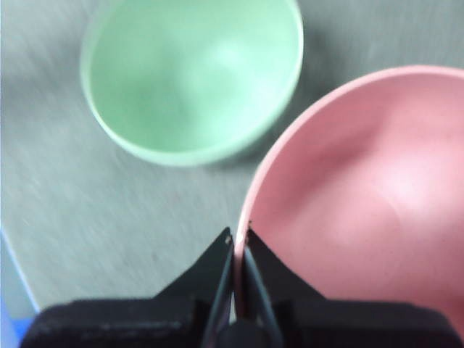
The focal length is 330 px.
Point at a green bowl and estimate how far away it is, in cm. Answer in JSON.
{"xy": [187, 79], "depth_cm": 28.1}
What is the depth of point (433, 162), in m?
0.158
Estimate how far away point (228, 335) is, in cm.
5.9
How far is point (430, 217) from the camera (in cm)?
16.2
